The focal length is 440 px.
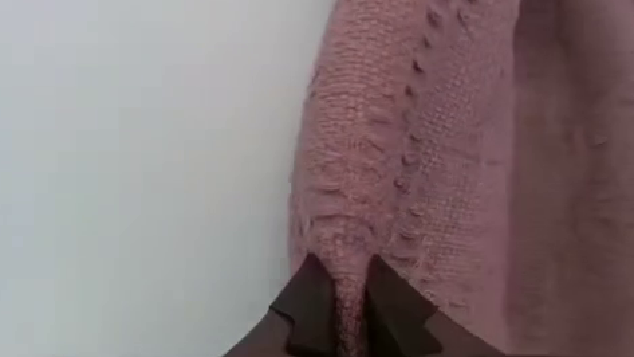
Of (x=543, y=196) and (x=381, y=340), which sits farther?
(x=543, y=196)

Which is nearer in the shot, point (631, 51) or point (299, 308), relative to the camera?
point (299, 308)

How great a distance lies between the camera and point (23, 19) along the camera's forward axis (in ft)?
0.651

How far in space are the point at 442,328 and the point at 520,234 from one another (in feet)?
0.351

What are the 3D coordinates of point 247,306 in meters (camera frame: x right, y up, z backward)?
(-0.026, -0.047, -0.157)

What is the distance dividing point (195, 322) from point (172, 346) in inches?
0.47

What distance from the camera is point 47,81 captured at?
18.8 centimetres

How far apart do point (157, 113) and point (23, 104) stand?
0.205 ft

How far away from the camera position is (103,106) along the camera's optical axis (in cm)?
18.4

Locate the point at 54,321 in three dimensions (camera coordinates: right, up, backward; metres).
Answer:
(-0.101, -0.055, -0.157)

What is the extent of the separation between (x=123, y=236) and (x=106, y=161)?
3.4 cm

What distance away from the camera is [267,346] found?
61 mm

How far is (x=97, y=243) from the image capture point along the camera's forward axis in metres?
0.166

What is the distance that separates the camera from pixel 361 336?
0.084 m

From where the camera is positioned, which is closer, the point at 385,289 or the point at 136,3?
the point at 385,289

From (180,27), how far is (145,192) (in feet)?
0.252

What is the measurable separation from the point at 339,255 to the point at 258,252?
0.249ft

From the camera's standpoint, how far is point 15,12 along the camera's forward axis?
0.654 feet

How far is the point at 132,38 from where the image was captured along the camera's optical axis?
0.193m

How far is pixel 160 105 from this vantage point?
18.3cm

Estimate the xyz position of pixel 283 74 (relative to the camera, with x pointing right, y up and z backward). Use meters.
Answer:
(-0.014, 0.044, -0.185)
